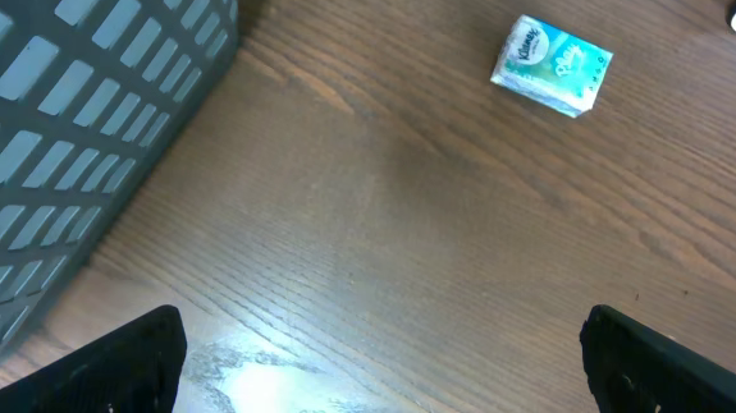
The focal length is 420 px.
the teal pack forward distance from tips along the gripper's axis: 9.6 inches
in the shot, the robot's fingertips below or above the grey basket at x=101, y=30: Below
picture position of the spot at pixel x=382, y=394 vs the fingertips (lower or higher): Lower
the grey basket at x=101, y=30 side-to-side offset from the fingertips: 4.7 inches to the left
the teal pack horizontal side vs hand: Right
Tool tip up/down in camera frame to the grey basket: Up
